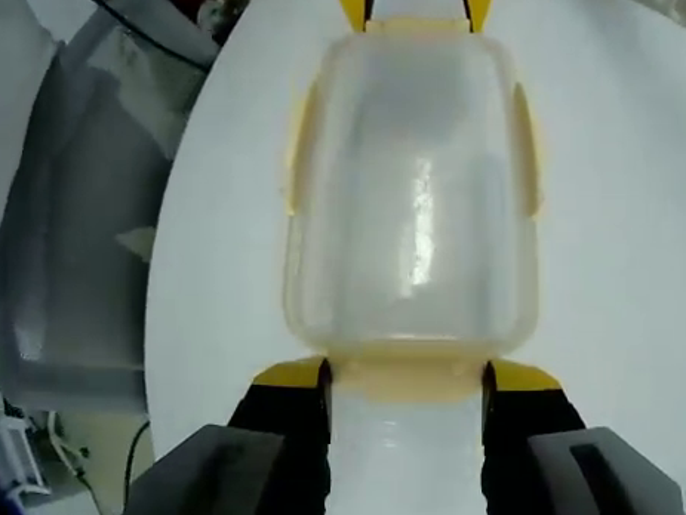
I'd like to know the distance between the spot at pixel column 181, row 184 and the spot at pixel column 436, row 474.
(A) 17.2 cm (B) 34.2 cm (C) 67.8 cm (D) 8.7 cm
B
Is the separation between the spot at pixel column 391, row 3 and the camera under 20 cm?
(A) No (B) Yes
A
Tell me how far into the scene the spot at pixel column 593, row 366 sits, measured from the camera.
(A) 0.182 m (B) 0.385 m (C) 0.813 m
A
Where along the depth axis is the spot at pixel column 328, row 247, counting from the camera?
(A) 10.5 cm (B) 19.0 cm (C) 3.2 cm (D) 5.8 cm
B
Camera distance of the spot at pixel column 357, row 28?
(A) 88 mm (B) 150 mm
B
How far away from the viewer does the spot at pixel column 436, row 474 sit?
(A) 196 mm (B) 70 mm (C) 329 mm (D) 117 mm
A
